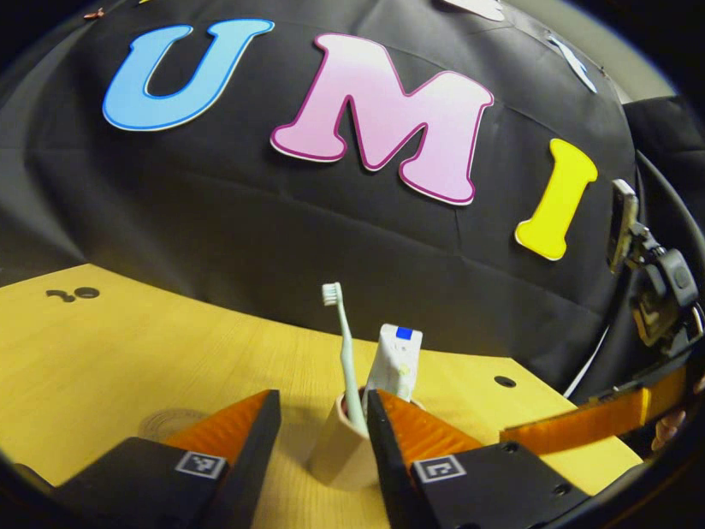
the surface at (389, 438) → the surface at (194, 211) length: 467 millimeters
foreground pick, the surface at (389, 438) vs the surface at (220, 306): The surface at (389, 438)
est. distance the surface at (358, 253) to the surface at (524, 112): 499 millimeters
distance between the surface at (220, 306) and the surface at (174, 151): 346 millimeters
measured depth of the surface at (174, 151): 353 millimeters
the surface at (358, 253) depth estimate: 466 millimeters
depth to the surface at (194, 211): 408 millimeters
